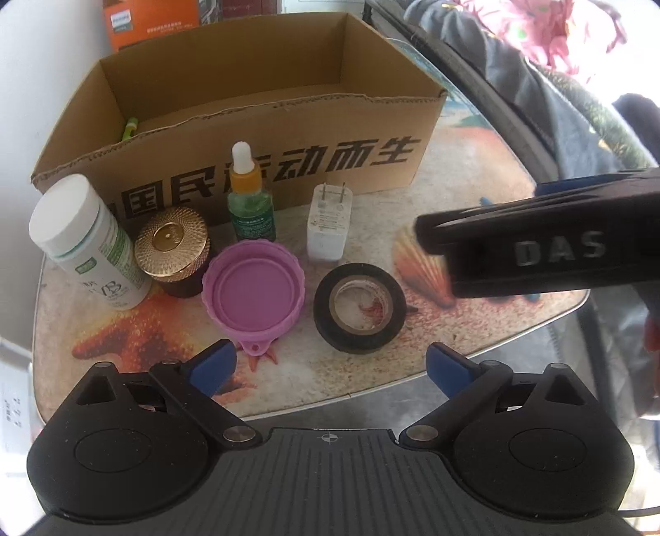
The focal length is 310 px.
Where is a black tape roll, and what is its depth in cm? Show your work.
Pixel: (349, 339)
Edges: (313, 308), (406, 308)
Span in the image = 406 - 313 = 93 px
Real span: about 6.4 cm
Depth = focal length * real span / span in the image = 310 * 6.4 / 93 = 21.3 cm
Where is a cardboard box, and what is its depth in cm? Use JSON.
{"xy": [326, 101], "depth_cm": 16.7}
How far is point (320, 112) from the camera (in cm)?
17.3
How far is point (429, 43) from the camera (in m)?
0.575
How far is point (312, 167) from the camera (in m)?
0.219
